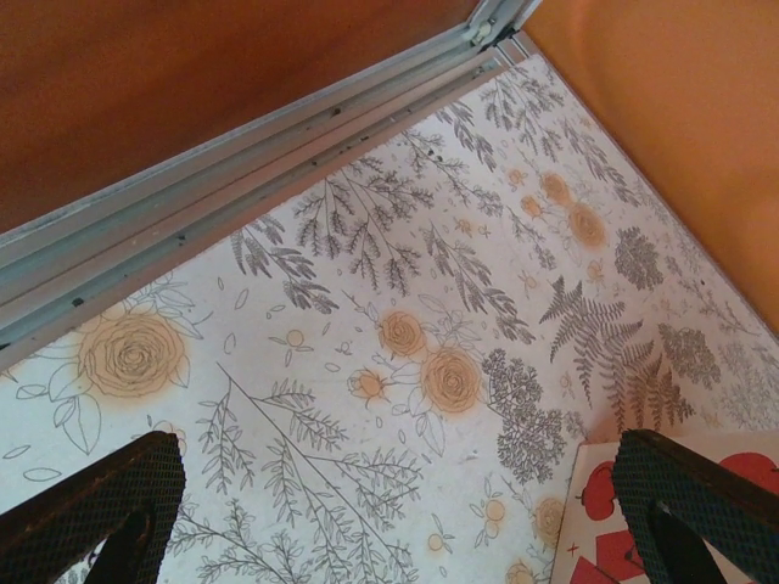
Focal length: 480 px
Taken left-right from the claw, the bag seen at (607, 543) is located 11.1 cm right.
The metal rail seen at (244, 183) is located 23.0 cm from the end effector's fingertips.
The bag seen at (607, 543) lies ahead of the gripper tips, along the gripper axis, by 9.1 cm.
